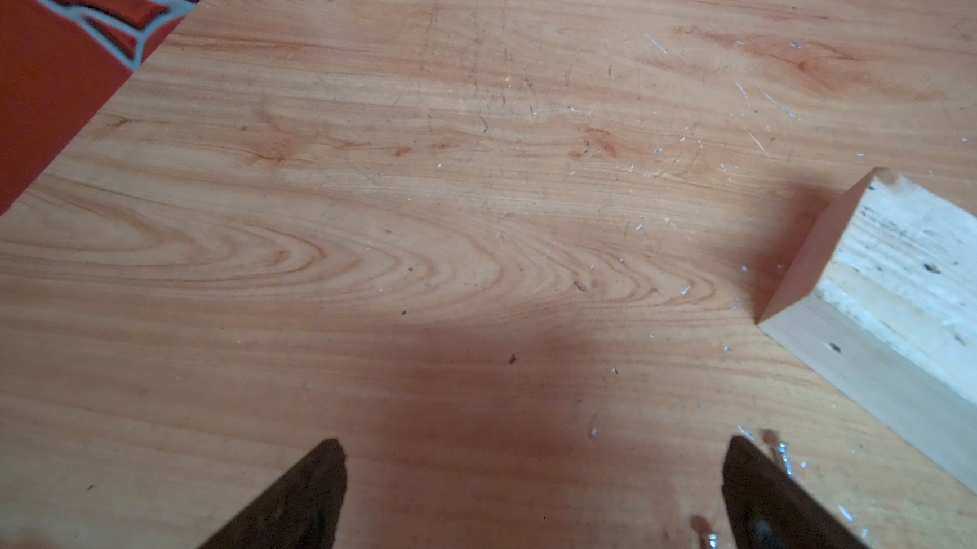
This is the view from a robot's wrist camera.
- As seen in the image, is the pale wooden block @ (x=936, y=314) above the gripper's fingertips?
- Yes.
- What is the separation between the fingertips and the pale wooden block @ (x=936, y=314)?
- Close to 0.152m.
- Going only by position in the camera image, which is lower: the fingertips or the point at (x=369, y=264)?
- In the camera image, the fingertips appear lower than the point at (x=369, y=264).
